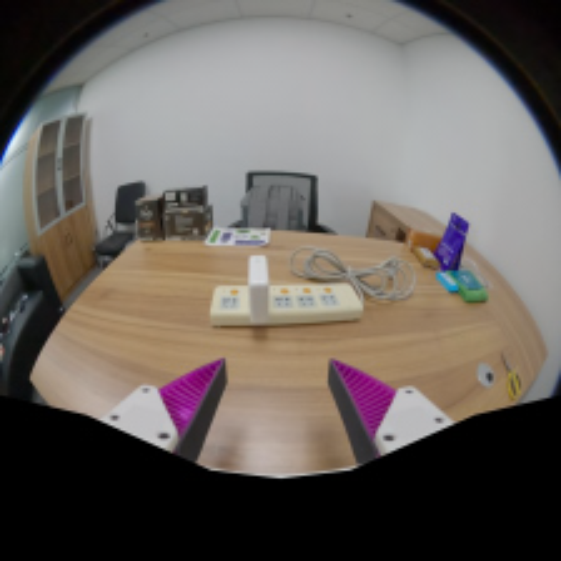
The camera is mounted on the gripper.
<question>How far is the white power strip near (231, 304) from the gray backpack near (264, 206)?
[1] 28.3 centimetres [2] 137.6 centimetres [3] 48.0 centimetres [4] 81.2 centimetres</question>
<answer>[4] 81.2 centimetres</answer>
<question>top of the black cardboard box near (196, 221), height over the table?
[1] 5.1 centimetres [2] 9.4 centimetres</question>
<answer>[2] 9.4 centimetres</answer>
